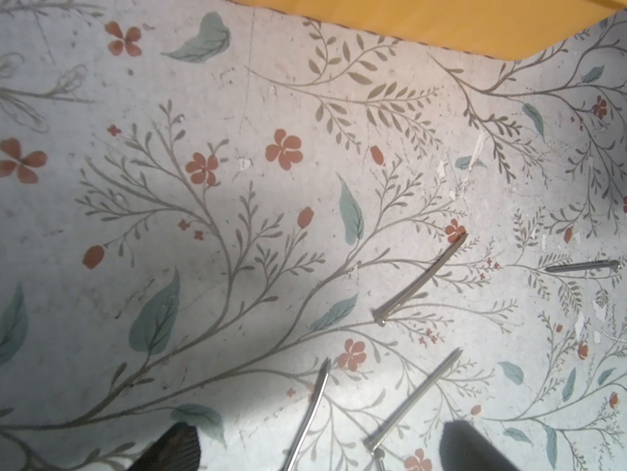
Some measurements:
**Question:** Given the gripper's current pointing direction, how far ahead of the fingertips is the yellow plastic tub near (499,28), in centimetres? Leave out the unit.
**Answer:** 11.1

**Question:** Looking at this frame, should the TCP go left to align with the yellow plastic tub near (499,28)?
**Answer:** Nope

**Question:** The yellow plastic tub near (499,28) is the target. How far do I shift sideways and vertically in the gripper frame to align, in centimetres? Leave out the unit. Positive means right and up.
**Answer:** [8.6, 11.8]

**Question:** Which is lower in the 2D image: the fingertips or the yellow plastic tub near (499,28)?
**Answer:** The fingertips

